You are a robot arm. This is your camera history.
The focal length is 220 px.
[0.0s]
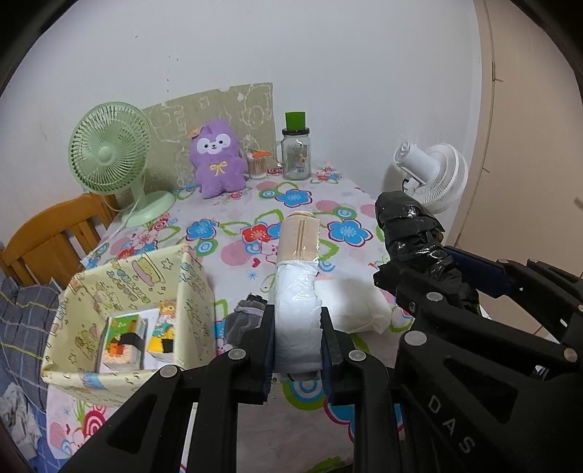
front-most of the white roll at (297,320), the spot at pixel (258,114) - the white roll at (297,320)
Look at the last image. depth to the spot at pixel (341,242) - 374 millimeters
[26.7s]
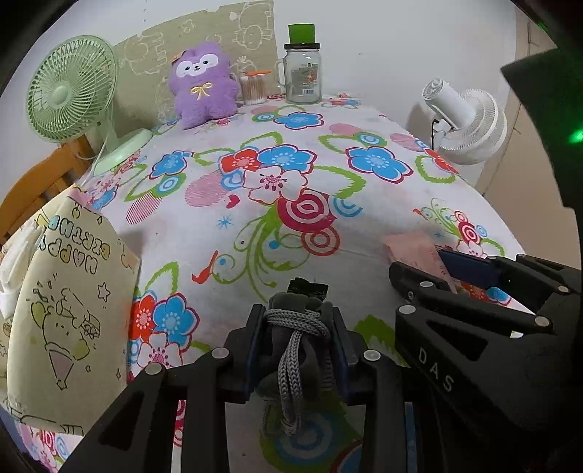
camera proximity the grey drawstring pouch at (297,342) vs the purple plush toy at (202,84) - the grey drawstring pouch
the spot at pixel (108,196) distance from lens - 254 millimeters
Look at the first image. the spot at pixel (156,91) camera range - 414 millimeters
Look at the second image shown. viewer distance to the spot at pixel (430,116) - 591 millimeters
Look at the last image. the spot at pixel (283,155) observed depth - 255 millimeters
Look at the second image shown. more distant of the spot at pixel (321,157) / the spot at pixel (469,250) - the spot at pixel (321,157)
